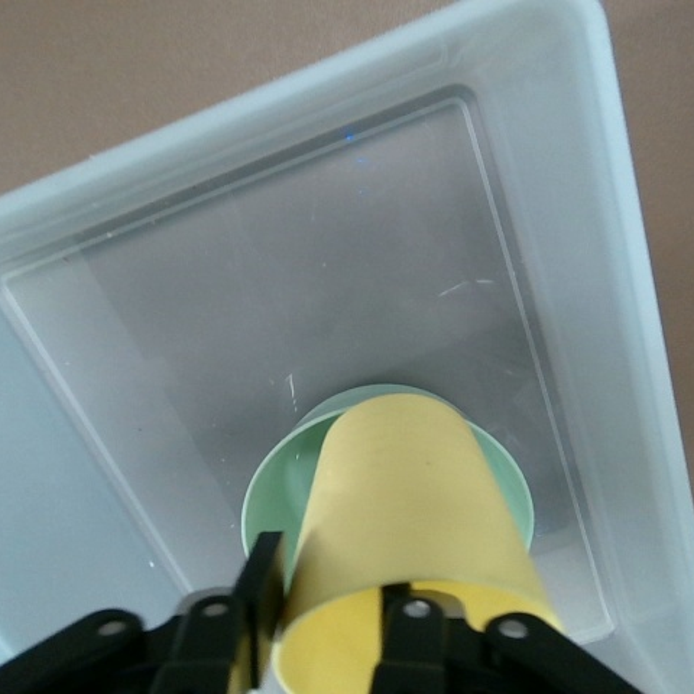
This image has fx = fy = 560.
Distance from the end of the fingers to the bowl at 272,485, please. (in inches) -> 3.7 inches.
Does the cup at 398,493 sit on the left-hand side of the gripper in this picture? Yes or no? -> No.
